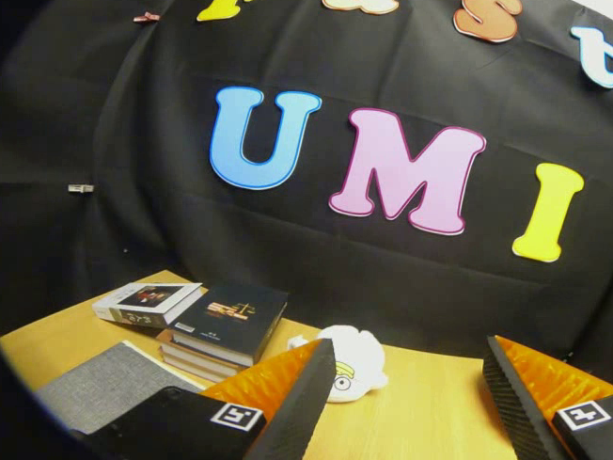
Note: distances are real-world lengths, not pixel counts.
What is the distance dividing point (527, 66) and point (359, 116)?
517 mm

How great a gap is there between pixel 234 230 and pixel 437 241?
57.0cm

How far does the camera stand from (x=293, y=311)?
0.893 m

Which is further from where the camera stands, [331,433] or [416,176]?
[416,176]

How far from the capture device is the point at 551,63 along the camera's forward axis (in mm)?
545

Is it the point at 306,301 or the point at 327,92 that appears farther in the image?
the point at 306,301

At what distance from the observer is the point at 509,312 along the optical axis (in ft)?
2.377

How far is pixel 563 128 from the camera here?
579mm

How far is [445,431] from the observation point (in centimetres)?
39.4

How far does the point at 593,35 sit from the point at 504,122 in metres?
0.579

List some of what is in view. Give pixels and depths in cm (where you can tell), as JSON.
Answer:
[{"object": "white-edged book", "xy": [145, 303]}, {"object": "pale wooden worktop", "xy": [427, 430], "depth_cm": 40.4}, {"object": "small white soft toy", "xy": [356, 364], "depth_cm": 49.7}, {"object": "flat grey fabric-covered slab", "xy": [107, 383]}]

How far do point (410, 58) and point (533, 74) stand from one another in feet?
1.179

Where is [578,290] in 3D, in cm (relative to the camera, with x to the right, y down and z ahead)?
(79.9, 23.5, 65.1)

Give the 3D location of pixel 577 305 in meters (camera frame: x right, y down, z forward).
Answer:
(0.812, 0.298, 0.659)

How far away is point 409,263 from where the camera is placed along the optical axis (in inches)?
30.48

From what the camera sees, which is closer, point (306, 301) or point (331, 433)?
point (331, 433)

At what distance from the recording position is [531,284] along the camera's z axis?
69.1cm

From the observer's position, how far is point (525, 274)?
692mm
